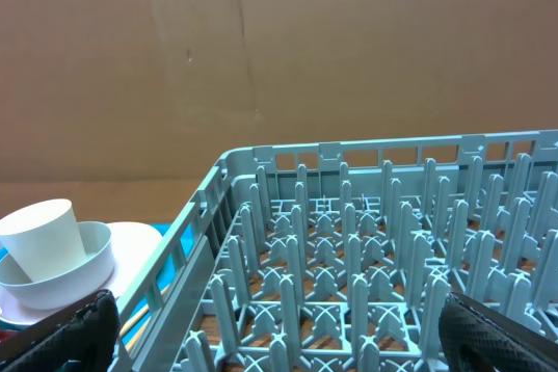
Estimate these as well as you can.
end effector lateral offset to the small plate seen at <140, 244> (centimetres)	left: 17.8
the bowl seen at <74, 283> L-R distance from jaws (centimetres)	left: 21.2
required lateral move for the white cup seen at <41, 241>	left
the small plate seen at <140, 244> forward separation from the jaw tips along the approach axis (centimetres)	28.9
